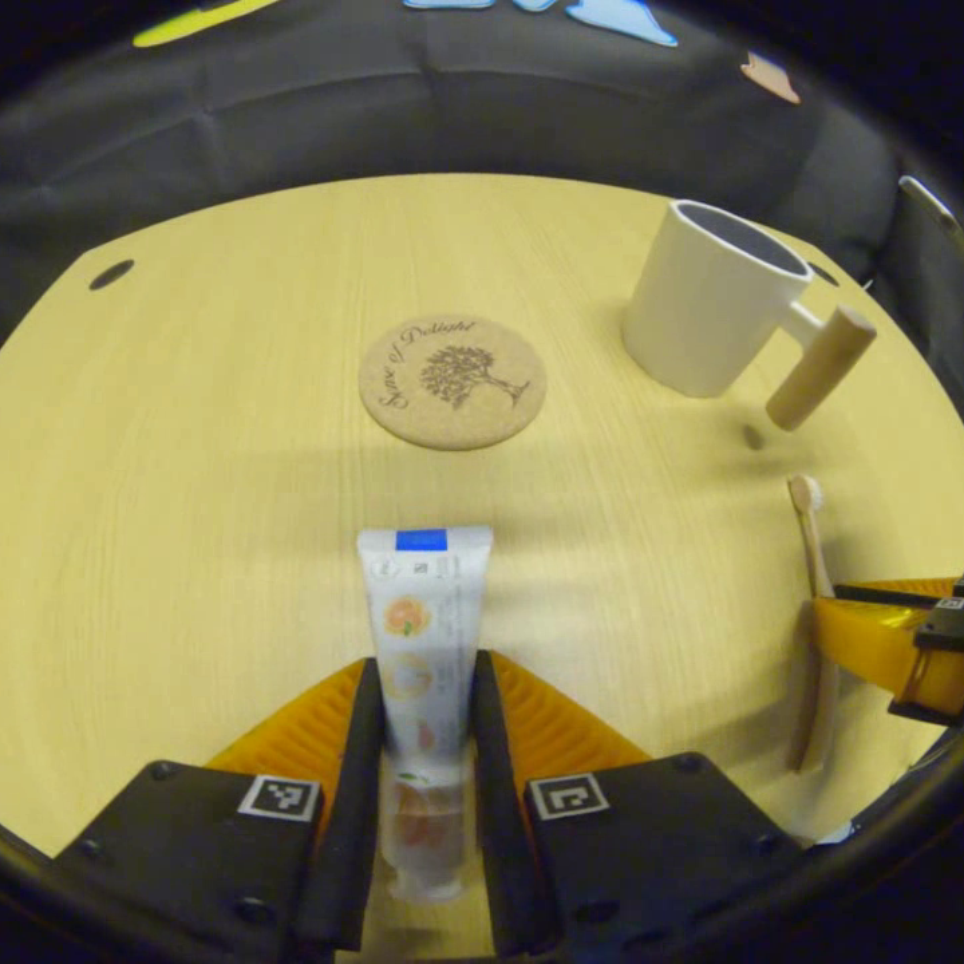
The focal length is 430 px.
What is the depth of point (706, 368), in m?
0.19
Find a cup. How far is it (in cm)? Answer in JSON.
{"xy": [722, 285], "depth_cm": 14.4}
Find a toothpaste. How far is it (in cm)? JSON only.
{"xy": [423, 564], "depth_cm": 10.7}
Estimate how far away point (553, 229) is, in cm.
30.1
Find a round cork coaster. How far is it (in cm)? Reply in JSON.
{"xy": [454, 372], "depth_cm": 21.9}
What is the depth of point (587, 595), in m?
0.17
